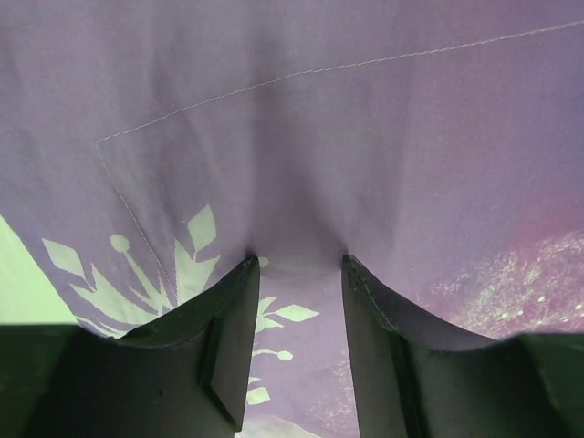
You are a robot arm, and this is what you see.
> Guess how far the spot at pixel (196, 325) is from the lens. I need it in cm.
7.9
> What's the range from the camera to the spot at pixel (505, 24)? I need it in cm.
10.7
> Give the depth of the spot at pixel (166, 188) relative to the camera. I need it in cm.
12.6
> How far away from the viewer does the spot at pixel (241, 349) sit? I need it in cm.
11.0
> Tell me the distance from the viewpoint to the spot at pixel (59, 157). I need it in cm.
11.6
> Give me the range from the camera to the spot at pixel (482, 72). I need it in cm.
11.4
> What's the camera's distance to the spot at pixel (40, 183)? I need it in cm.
12.0
